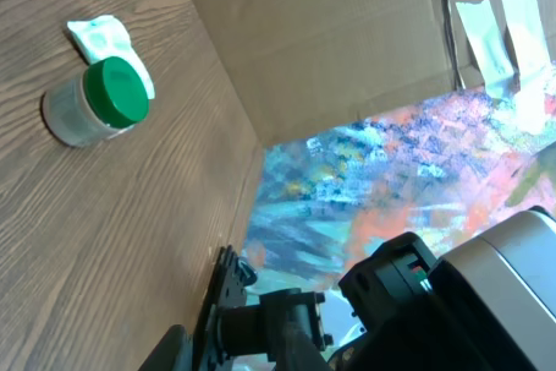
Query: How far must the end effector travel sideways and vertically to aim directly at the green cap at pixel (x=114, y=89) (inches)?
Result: The sideways and vertical offset from the gripper's axis to the green cap at pixel (x=114, y=89) is 4.1 in left and 0.2 in up.
